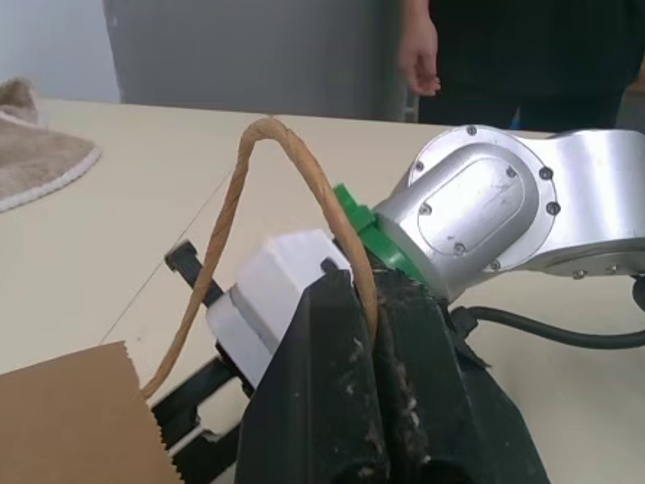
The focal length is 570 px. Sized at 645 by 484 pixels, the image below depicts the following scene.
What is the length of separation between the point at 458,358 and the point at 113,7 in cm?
101.1

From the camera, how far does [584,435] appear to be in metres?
0.29

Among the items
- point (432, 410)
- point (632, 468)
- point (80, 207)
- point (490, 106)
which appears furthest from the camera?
point (490, 106)

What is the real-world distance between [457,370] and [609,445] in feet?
0.91

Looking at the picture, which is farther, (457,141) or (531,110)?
(531,110)

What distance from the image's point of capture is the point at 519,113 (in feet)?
2.92

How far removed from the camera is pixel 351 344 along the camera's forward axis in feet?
0.22

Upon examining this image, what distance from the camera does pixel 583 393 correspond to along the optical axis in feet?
1.04

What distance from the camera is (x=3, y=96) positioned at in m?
0.63

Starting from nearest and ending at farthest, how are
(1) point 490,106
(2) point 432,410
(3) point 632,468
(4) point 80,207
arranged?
(2) point 432,410, (3) point 632,468, (4) point 80,207, (1) point 490,106

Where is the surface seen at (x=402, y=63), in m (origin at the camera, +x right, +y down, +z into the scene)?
(0.117, -0.263, 0.838)

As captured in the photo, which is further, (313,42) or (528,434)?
(313,42)

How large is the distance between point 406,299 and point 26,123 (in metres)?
0.62

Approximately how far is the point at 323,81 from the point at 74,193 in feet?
1.80

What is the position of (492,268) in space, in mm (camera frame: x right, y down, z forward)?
(63, 10, 213)

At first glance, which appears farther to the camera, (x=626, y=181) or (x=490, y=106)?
(x=490, y=106)

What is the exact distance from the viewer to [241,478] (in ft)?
0.20

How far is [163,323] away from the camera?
14.61 inches

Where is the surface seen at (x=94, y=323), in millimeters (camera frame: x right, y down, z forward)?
(-148, 54, 369)

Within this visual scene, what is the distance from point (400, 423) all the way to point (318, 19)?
3.078 ft

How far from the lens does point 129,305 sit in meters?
0.39

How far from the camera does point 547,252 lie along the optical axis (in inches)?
8.41

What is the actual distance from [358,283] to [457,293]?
14.1 centimetres
